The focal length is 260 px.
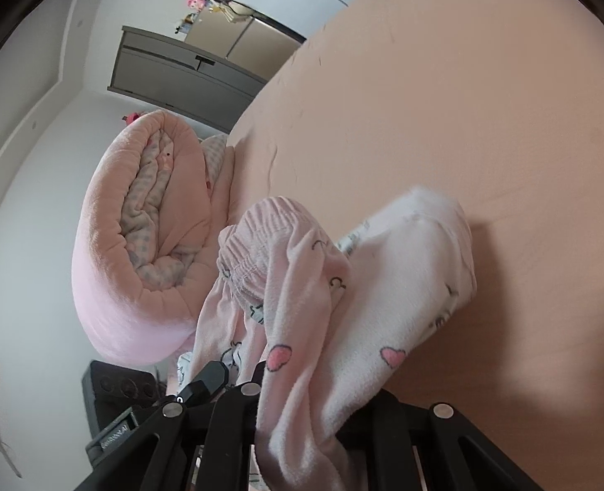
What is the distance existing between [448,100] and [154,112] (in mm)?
671

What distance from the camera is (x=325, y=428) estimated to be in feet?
0.208

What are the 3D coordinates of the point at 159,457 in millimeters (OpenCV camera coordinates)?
(-39, 54, 41)

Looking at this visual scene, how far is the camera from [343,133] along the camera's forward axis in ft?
0.957

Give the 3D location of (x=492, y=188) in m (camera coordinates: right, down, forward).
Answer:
(0.118, -0.039, 0.124)

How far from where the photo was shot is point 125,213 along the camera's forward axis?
0.412 meters

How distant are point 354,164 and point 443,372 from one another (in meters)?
0.208

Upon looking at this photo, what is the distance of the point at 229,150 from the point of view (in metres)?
0.764

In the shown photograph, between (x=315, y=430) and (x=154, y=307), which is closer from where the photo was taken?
(x=315, y=430)

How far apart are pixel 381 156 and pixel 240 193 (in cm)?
42.0

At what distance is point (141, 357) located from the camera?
1.395 feet

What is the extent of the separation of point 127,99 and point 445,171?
240.3 centimetres

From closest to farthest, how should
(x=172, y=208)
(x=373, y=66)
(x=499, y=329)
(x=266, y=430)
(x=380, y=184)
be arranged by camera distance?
(x=266, y=430), (x=499, y=329), (x=380, y=184), (x=373, y=66), (x=172, y=208)

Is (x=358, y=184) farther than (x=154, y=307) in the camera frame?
No

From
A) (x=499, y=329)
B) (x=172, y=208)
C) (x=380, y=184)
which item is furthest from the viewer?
(x=172, y=208)

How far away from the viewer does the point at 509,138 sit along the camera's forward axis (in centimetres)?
11.7

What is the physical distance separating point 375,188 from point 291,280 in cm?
15.9

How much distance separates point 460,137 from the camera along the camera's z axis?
0.152 metres

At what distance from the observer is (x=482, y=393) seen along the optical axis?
0.090 meters

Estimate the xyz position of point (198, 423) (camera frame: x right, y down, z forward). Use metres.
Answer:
(-0.036, 0.058, 0.065)

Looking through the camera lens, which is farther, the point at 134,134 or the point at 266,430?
the point at 134,134

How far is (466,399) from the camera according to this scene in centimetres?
9.6

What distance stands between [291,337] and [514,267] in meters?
0.122
